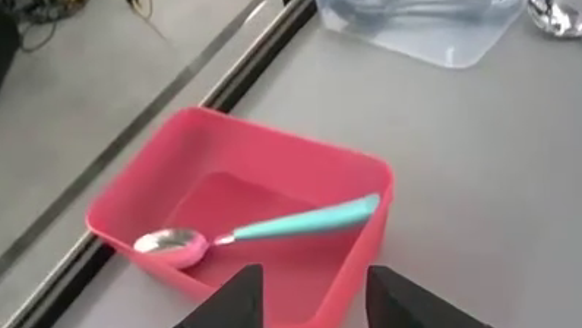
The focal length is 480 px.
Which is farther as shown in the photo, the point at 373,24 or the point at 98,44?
the point at 98,44

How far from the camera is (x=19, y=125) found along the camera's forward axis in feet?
6.818

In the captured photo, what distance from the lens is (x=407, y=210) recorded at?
358 millimetres

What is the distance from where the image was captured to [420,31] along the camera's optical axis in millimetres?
492

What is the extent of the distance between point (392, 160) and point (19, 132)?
2095 millimetres

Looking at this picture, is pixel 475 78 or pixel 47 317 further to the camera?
pixel 475 78

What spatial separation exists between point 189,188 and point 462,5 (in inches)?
12.21

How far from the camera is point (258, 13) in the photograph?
2295mm

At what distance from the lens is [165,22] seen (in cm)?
240.0

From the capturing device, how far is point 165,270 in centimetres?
30.4

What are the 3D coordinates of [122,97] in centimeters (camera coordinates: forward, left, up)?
(206.8, 74.0, 28.8)

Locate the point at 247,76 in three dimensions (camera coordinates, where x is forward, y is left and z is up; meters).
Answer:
(0.483, 0.044, 0.086)

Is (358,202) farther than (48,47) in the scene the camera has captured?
No

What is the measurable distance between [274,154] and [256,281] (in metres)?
0.267

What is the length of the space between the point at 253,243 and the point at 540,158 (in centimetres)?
22.7

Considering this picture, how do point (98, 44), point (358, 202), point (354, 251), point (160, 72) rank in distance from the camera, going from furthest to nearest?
1. point (98, 44)
2. point (160, 72)
3. point (358, 202)
4. point (354, 251)

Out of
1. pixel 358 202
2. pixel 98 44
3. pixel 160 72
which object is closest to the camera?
pixel 358 202

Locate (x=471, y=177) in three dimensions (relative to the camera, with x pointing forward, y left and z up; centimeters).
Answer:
(36.6, -13.7, -1.1)

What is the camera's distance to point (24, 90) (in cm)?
225.2

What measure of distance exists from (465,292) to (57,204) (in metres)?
1.723

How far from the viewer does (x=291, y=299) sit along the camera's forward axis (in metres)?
0.323

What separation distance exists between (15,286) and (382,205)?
1.617 meters

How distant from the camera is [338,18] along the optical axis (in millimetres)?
513
